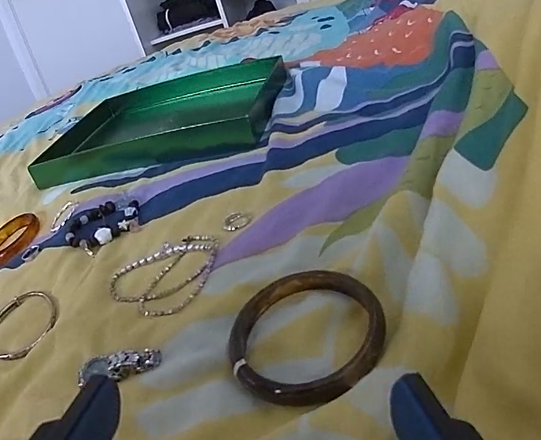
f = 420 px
Which of these two is further from the camera: point (244, 418), point (92, 170)?
A) point (92, 170)
B) point (244, 418)
-> A
distance from camera to point (149, 371)?
A) 209mm
B) 102mm
-> A
What is the depth value of point (186, 27)?
A) 3090mm
B) 1751mm
C) 5454mm
-> B
Give me the depth of point (142, 334).
A) 423mm
B) 234mm
-> B
Measure how far point (358, 332) and point (244, 418) are from each other.
A) 173mm
B) 67mm
C) 42mm
D) 108mm
-> B
How far apart are point (186, 27) and point (158, 372) in real space, point to point?
A) 1844mm
B) 875mm
-> A
